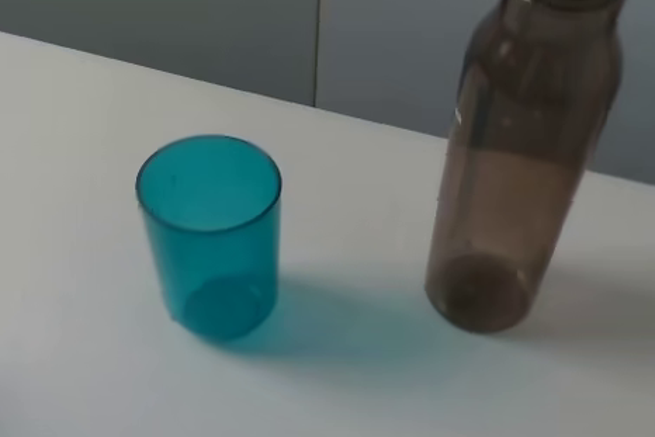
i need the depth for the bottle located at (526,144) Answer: Roughly 35.7 centimetres from the viewpoint.
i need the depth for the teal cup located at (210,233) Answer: Roughly 39.2 centimetres from the viewpoint.
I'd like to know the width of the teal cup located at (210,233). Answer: I'd estimate 6.5 centimetres.
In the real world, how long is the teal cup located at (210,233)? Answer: Best guess, 11.3 centimetres.
